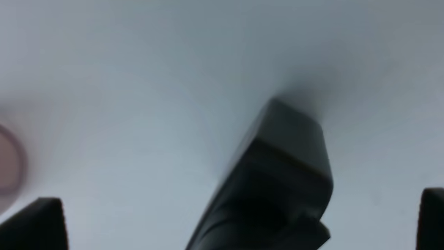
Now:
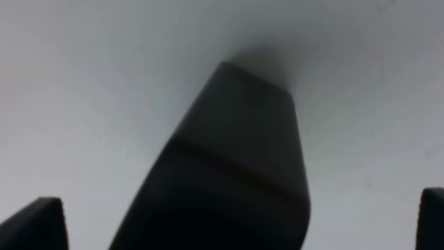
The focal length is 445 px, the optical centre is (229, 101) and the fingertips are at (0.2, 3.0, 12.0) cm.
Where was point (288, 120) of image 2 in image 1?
[319, 139]
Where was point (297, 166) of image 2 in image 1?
[324, 162]
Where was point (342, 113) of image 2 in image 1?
[358, 141]
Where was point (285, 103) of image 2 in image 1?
[317, 128]
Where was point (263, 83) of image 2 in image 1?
[300, 114]
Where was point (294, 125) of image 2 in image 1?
[323, 143]
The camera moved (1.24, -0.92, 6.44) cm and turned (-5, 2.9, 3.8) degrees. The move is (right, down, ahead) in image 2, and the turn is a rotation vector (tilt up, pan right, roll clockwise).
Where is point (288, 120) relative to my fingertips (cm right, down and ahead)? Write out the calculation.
Same point in image 1: (319, 139)
Lens distortion: small
Corrected for the turn = (319, 139) rotated by (5, -2.9, -3.8) degrees = (297, 95)
Shift in y = 95 - 120 = -25 px
Pixels from centre = 95 - 101 = -6 px
Depth = (focal length × move down - pixels from centre × move ahead) / shift = (445 × (-0.92) - (-6) × 6.44) / (-25) = (-409.4 - (-38.64)) / (-25) = -370.76 / (-25) = 14.8 cm
Right of the camera = (x - centre x) × depth / focal length = (288 - 229) × 14.8 / 445 = 2.0 cm
Down from the camera = (y - centre y) × depth / focal length = (120 - 101) × 14.8 / 445 = 0.6 cm
From the fingertips = (right, down, depth) - fingertips = (2.0, 0.6, 14.8) - (0.2, 3.0, 12.0) = (1.8, -2.4, 2.8) cm
Between the fingers? no
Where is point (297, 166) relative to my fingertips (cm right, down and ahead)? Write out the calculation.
Same point in image 1: (324, 162)
Lens distortion: small
Corrected for the turn = (324, 162) rotated by (5, -2.9, -3.8) degrees = (303, 117)
Shift in y = 117 - 166 = -49 px
Pixels from centre = 117 - 101 = 16 px
Depth = (focal length × move down - pixels from centre × move ahead) / shift = (445 × (-0.92) - 16 × 6.44) / (-49) = (-409.4 - 103.04) / (-49) = -512.44 / (-49) = 10.5 cm
Right of the camera = (x - centre x) × depth / focal length = (297 - 229) × 10.5 / 445 = 1.6 cm
Down from the camera = (y - centre y) × depth / focal length = (166 - 101) × 10.5 / 445 = 1.5 cm
From the fingertips = (right, down, depth) - fingertips = (1.6, 1.5, 10.5) - (0.2, 3.0, 12.0) = (1.4, -1.5, -1.5) cm
Between the fingers? no
